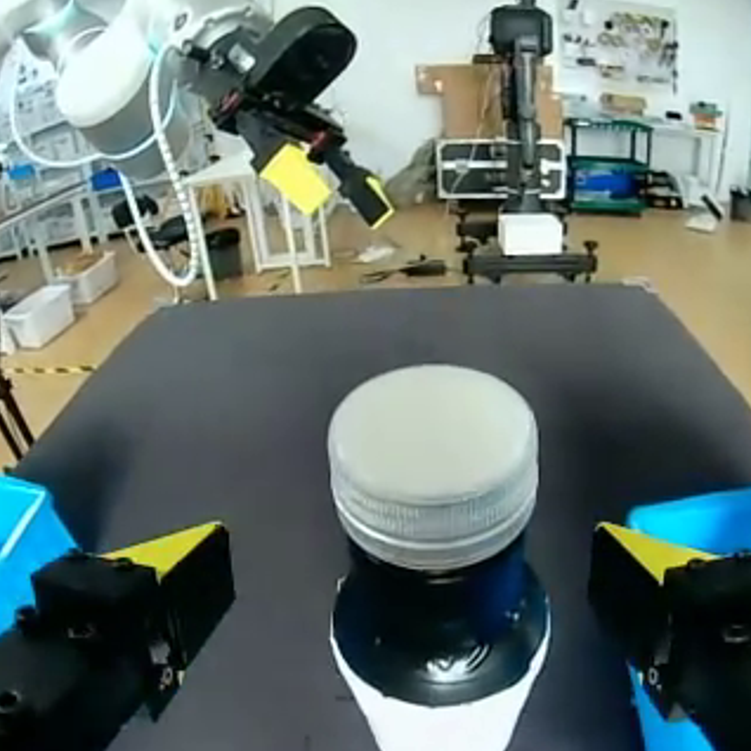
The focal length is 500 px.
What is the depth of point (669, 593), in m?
0.069
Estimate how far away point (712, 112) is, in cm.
360.5
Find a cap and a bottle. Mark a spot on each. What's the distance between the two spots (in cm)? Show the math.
Cap: pixel (430, 442), depth ≈ 8.7 cm
Bottle: pixel (442, 608), depth ≈ 9.3 cm
Offset in the image plane ≈ 3.6 cm
Depth offset = 9.3 − 8.7 = 0.6 cm
Total distance = √(offset in the image plane² + depth offset²) = √(3.6² + 0.6²) = 3.6 cm
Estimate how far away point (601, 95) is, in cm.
371.1
